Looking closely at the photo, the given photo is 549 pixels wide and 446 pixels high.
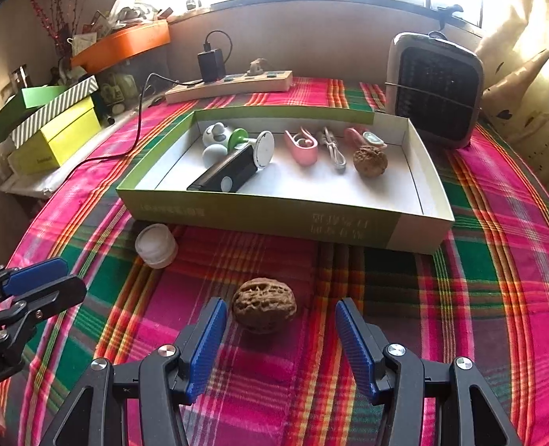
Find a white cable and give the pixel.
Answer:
(334, 151)

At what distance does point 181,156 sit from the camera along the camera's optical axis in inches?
9.65

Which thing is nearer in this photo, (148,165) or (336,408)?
(336,408)

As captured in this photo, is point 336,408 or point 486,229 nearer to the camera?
point 336,408

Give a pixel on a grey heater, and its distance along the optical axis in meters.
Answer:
(435, 91), 0.194 meters

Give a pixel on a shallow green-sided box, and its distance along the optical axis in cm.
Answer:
(265, 214), 14.6 cm

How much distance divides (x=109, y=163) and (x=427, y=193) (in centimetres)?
37.6

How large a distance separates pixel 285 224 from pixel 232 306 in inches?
2.43

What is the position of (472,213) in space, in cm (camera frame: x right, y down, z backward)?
(17.3, -1.2, -16.2)

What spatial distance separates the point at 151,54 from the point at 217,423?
720 millimetres

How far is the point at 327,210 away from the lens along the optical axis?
0.131 meters

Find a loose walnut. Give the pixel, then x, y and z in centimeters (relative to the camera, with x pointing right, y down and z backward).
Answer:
(264,305), at (-0.5, 3.6, -10.3)

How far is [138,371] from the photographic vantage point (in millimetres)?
59

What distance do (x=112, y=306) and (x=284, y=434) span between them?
5.30 inches

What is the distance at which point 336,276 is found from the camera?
0.138 metres

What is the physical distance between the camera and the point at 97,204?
8.52 inches

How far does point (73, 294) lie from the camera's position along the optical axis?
0.339 feet

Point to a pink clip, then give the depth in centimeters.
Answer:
[302, 147], 22.3 centimeters

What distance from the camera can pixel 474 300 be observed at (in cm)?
11.2

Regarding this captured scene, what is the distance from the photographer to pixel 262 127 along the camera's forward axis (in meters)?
0.254

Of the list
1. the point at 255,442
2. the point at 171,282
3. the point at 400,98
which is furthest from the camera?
the point at 400,98

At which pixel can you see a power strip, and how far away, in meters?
[233,83], 0.388 meters

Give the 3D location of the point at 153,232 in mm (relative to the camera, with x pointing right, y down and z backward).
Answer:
(-82, 5, -151)
